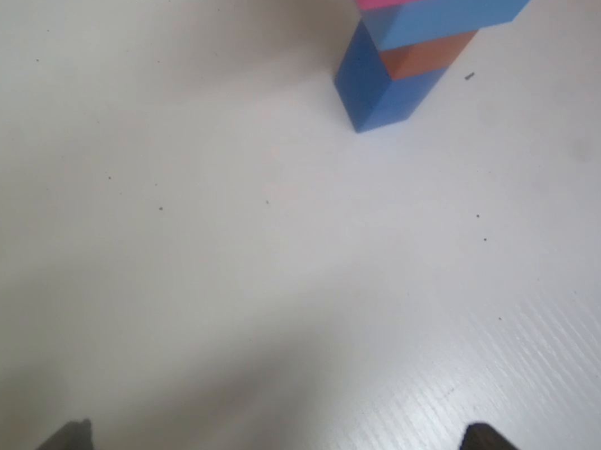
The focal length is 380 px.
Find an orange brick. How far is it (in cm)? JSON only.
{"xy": [423, 57], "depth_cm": 14.7}
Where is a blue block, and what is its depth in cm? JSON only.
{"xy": [405, 24], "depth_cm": 12.5}
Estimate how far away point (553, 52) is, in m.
0.222
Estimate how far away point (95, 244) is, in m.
0.148
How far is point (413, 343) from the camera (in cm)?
15.8
